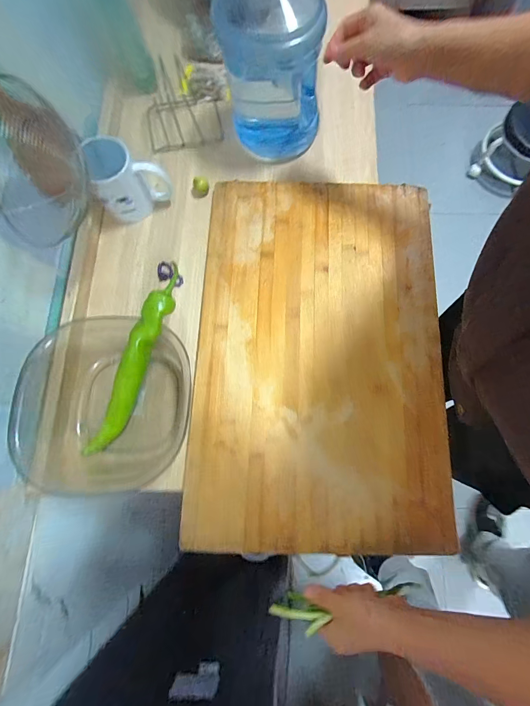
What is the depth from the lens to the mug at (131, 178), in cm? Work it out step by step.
Edges: (95, 136), (145, 219)
True size across the line of sight ≈ 15.4 cm
Size in pixels = √((145 − 95)² + (219 − 136)²) = 97 px
Focal length ≈ 320 px
Distance from the camera = focal length × true size / size in pixels = 320 × 15.4 / 97 = 50.8 cm
